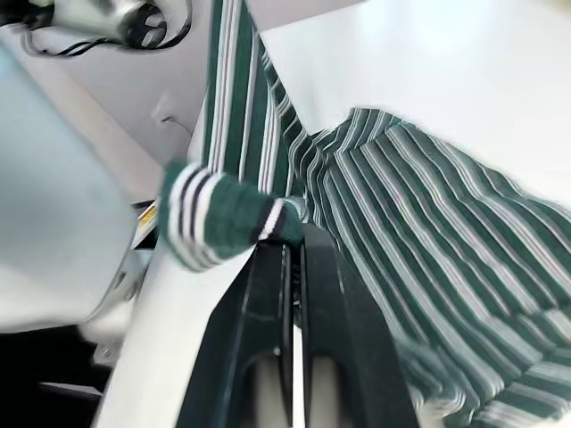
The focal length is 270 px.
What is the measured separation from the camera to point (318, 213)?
30.4 cm

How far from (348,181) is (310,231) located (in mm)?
262

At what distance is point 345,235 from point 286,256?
22.5 centimetres

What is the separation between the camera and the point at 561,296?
0.657 ft

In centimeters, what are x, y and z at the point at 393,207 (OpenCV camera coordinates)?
(11.6, -2.2, 29.2)

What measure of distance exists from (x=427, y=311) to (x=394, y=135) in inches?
8.90

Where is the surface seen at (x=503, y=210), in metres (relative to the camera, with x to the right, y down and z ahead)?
(0.202, -0.015, 0.251)

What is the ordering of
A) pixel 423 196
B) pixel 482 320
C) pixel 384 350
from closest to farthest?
pixel 384 350, pixel 482 320, pixel 423 196

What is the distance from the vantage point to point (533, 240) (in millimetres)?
228

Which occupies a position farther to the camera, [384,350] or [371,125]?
[371,125]

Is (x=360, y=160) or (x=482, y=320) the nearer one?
(x=482, y=320)

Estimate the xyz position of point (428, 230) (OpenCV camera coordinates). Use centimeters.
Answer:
(14.0, 0.3, 26.5)

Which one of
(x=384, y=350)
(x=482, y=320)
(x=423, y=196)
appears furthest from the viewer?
(x=423, y=196)

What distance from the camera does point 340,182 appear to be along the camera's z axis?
0.33m

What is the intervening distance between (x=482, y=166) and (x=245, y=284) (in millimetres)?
323

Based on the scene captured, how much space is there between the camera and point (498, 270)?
226 millimetres

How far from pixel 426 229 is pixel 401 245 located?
0.098 ft

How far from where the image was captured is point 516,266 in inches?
8.79

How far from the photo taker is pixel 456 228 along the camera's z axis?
0.26 meters

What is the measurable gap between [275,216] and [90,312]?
275mm

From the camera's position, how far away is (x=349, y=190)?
1.034 ft

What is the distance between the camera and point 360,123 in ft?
1.23

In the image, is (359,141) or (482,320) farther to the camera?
(359,141)
